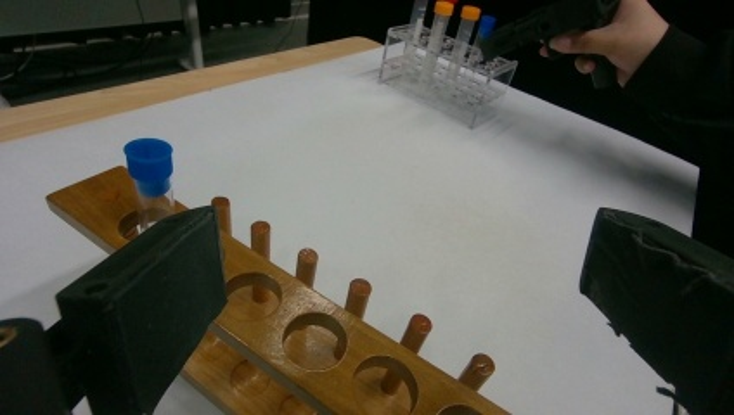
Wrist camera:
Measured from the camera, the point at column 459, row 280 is two hundred eighty-one millimetres away.
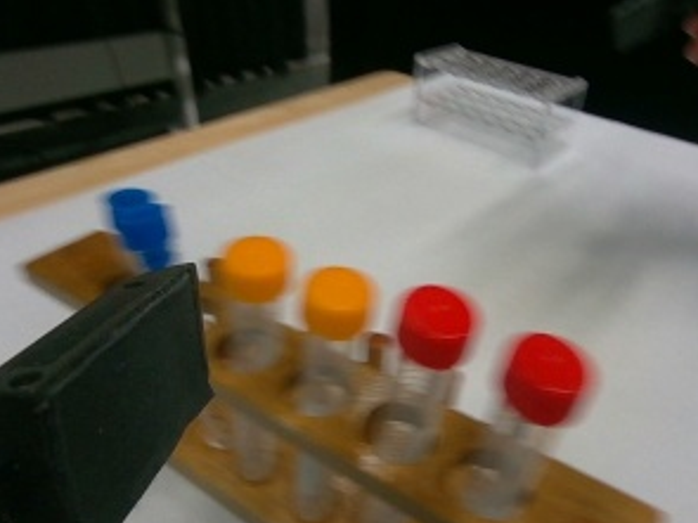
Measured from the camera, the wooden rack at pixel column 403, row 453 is one hundred forty-two millimetres away.
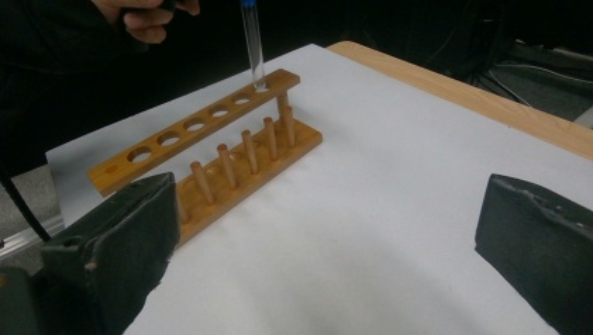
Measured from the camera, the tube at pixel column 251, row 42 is three hundred four millimetres away.
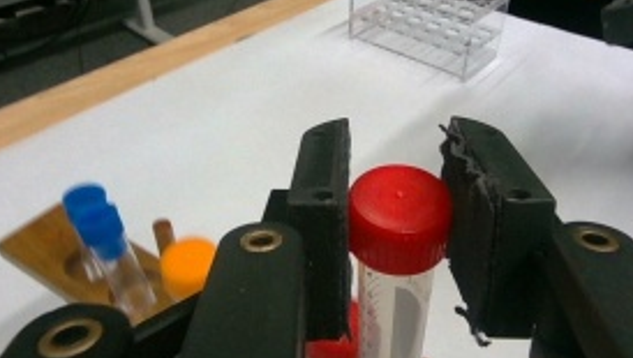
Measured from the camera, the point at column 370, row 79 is five hundred fifteen millimetres away.
